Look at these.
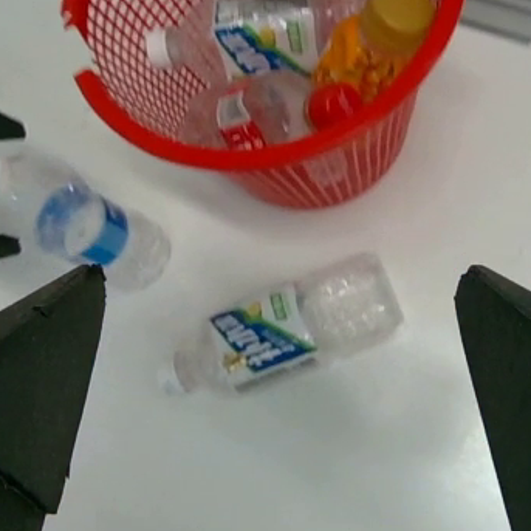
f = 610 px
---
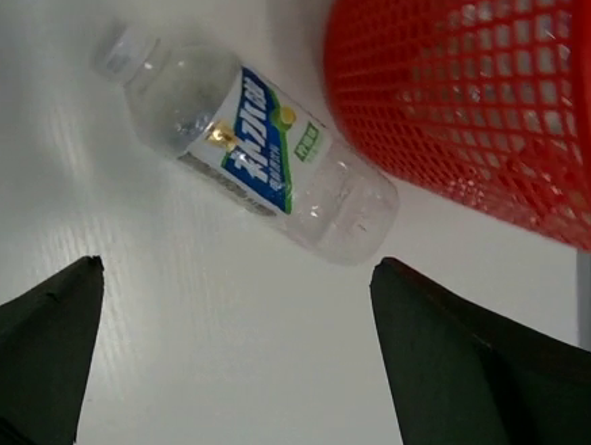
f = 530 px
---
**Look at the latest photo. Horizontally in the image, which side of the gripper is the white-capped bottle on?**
left

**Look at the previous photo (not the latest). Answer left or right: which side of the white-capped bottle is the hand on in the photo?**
right

